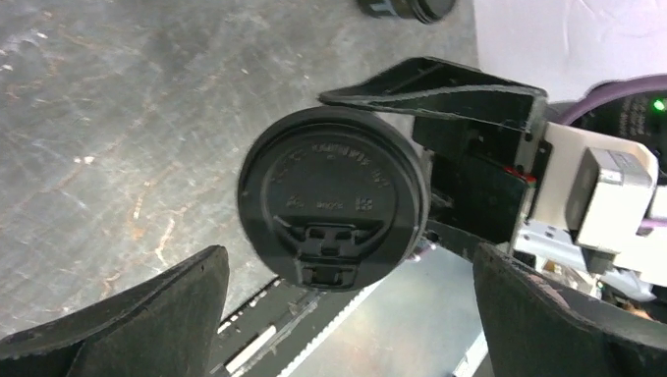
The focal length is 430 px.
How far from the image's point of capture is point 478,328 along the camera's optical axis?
95.3cm

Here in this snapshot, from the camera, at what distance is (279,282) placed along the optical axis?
19.83 inches

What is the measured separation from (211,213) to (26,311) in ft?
0.54

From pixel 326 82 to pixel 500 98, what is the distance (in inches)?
12.30

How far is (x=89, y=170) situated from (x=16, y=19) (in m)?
0.11

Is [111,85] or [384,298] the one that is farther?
[384,298]

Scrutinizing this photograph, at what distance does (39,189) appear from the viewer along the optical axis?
321 mm

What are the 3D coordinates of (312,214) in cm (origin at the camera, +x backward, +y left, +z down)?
(-18.8, 0.9, 1.2)

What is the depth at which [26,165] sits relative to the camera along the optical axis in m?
0.31

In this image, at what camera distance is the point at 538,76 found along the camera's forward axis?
72.1 centimetres

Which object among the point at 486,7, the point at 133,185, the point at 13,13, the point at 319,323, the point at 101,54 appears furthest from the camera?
the point at 486,7

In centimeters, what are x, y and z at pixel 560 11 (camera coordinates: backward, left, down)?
(-65.3, -35.8, -28.0)

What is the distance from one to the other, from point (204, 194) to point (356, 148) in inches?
10.89

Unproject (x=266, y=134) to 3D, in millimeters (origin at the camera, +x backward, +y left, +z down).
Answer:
(-185, 29, -23)

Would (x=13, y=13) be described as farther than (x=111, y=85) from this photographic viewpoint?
No

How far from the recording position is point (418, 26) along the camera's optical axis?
607mm

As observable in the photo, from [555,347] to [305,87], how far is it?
43.0 centimetres

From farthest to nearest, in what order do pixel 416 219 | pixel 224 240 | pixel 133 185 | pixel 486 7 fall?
1. pixel 486 7
2. pixel 224 240
3. pixel 133 185
4. pixel 416 219

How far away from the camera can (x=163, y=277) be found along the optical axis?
0.354 feet

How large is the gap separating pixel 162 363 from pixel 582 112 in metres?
0.27

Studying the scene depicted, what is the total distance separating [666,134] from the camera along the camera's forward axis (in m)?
0.23

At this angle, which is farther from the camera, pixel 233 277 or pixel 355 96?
pixel 233 277

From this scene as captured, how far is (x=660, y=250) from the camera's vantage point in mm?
201
